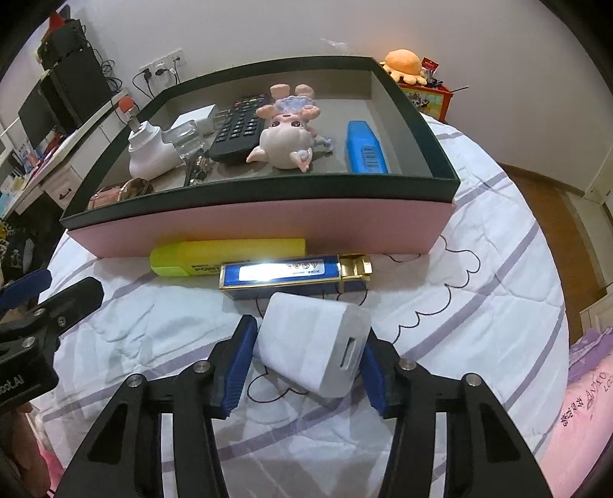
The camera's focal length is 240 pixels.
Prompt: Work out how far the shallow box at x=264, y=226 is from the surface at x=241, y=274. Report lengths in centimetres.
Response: 2.8

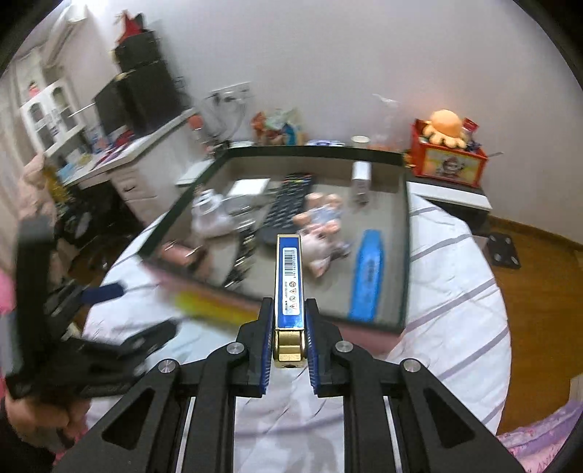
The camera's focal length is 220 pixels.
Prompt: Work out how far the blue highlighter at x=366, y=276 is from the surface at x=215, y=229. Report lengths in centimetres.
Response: 18.4

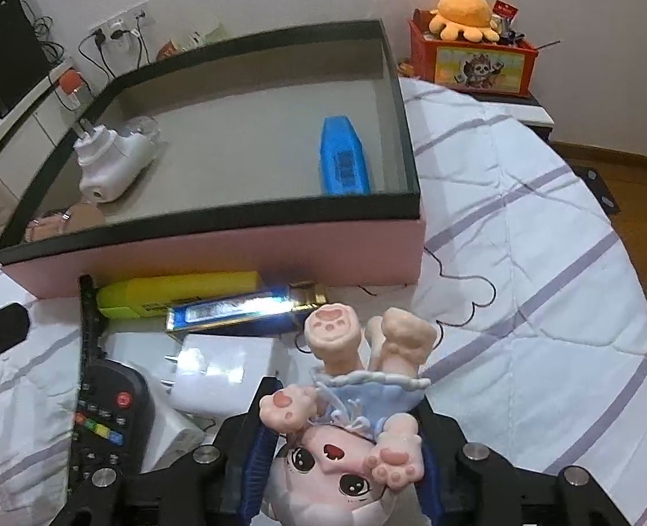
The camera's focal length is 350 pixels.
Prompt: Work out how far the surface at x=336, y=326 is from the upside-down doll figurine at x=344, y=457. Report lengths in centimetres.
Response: 3.5

